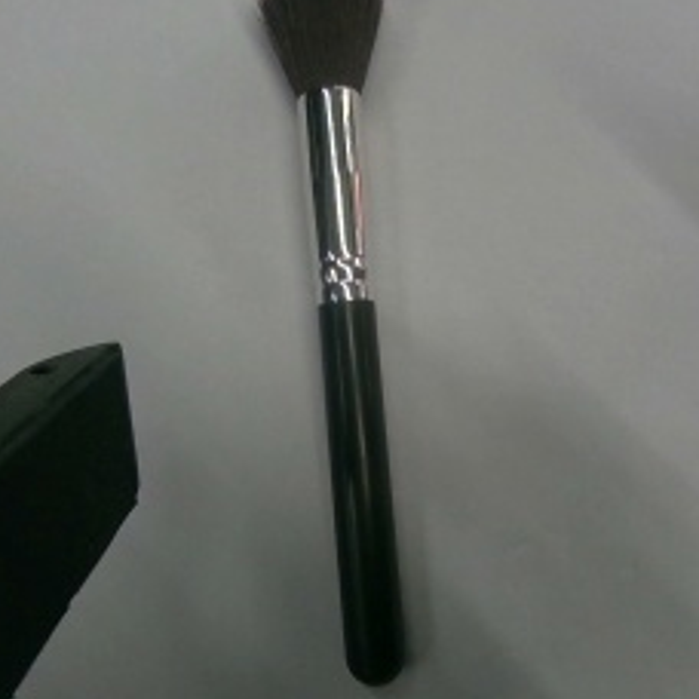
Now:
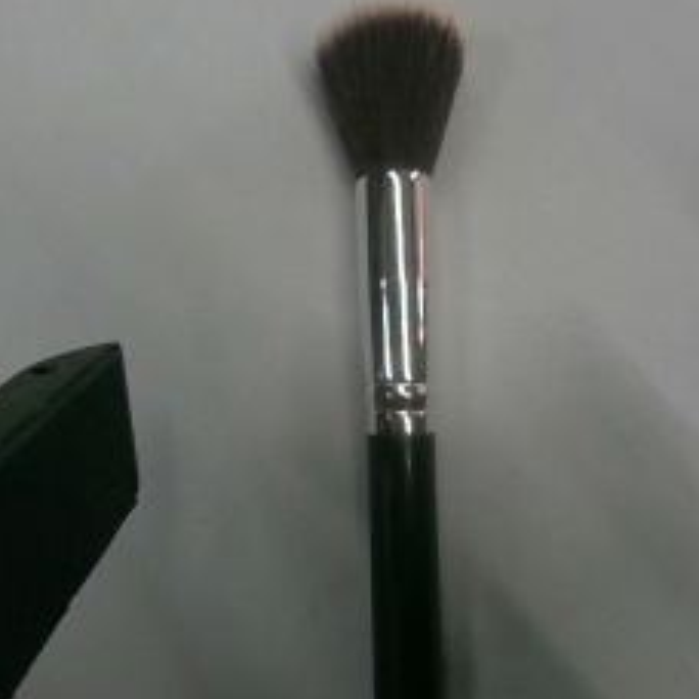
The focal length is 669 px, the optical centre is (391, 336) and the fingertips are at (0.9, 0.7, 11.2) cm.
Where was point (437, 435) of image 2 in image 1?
[378, 311]
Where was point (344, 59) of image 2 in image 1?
out of view
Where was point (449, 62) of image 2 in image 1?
out of view
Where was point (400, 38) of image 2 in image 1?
out of view
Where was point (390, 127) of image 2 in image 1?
[321, 48]
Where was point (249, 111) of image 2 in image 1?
[206, 56]
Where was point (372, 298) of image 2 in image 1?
[313, 193]
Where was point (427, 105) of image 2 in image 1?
[351, 28]
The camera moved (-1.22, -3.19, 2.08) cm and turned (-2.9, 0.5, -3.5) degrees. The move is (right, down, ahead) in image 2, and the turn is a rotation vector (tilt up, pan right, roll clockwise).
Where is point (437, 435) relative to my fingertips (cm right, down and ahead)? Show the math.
In image 1: (378, 311)
Lens distortion: small
Without the rotation = (378, 311) rotated by (2.9, -0.5, 3.5) degrees = (375, 276)
Shift in y = 276 - 435 = -159 px
Pixels from centre = 276 - 336 = -60 px
Depth = (focal length · move down - pixels from centre · move ahead) / shift = (669 · (-3.19) - (-60) · 2.08) / (-159) = (-2134.11 - (-124.8)) / (-159) = -2009.31 / (-159) = 12.6 cm
Right of the camera = (x - centre x) · depth / focal length = (437 - 391) · 12.6 / 669 = 0.9 cm
Down from the camera = (y - centre y) · depth / focal length = (435 - 336) · 12.6 / 669 = 1.9 cm
Offset = (right, down, depth) - fingertips = (0.9, 1.9, 12.6) - (0.9, 0.7, 11.2) = (0.0, 1.2, 1.4) cm
Would the fingertips close on that exact spot? maybe
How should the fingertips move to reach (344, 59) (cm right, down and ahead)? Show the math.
In image 1: out of view, so can't triangulate
Depth by eye ≈ 12.1 cm
Right of the camera = (x - centre x) · depth / focal length = (344 - 391) · 12.1 / 669 = -0.9 cm
Down from the camera = (y - centre y) · depth / focal length = (59 - 336) · 12.1 / 669 = -5.0 cm
Offset = (right, down, depth) - fingertips = (-0.9, -5.0, 12.1) - (0.9, 0.7, 11.2) = (-1.8, -5.7, 0.9) cm
Would the fingertips close on that exact spot? no
